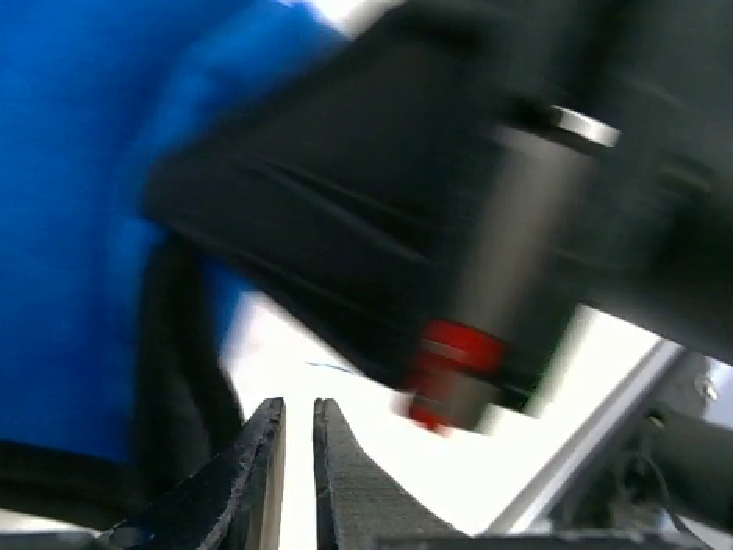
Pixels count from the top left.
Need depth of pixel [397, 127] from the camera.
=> That's 0.109 m.
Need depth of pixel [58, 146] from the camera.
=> That's 0.139 m.
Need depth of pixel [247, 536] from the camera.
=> That's 0.083 m.
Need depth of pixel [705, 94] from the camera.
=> That's 0.076 m.
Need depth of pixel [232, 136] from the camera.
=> That's 0.126 m.
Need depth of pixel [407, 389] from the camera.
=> That's 0.102 m.
